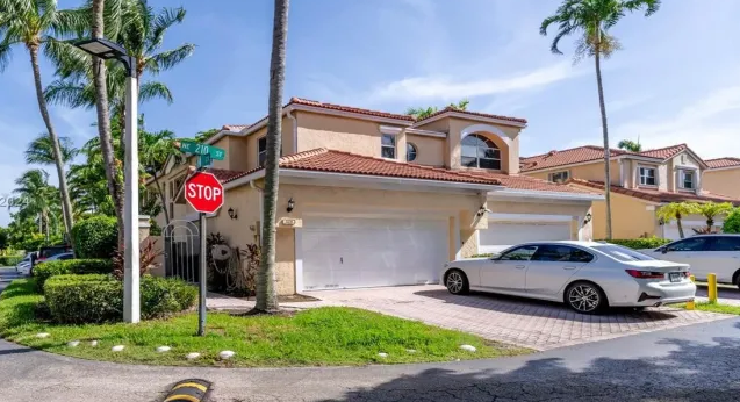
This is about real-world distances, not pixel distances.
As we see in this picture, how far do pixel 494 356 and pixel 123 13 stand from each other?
12974mm

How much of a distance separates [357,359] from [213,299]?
6.72 meters

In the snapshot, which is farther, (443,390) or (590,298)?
(590,298)

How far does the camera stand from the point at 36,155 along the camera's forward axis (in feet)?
105

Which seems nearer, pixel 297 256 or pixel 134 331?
pixel 134 331

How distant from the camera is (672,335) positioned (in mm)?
8186

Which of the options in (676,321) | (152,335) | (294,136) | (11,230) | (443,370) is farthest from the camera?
(11,230)

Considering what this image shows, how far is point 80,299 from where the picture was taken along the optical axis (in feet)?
28.1

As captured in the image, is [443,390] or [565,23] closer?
[443,390]

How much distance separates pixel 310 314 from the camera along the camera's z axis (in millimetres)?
9074

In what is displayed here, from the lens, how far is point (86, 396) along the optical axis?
200 inches

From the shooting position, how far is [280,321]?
8.60 meters

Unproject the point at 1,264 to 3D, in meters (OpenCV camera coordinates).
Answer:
(-38.28, 6.59, 53.04)

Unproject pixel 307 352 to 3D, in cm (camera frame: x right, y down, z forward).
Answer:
(-82, 198, 678)

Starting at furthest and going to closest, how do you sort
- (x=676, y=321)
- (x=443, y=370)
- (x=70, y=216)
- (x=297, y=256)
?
(x=70, y=216)
(x=297, y=256)
(x=676, y=321)
(x=443, y=370)

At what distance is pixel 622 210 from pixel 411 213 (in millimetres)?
17545

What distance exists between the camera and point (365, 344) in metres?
7.19

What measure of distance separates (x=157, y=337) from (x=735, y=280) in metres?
13.9

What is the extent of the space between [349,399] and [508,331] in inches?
168

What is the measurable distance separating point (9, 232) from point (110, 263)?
5909 cm

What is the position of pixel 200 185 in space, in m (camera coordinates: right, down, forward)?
(-2.51, -0.23, 7.63)

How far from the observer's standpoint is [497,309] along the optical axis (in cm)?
1073

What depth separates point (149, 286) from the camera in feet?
30.4
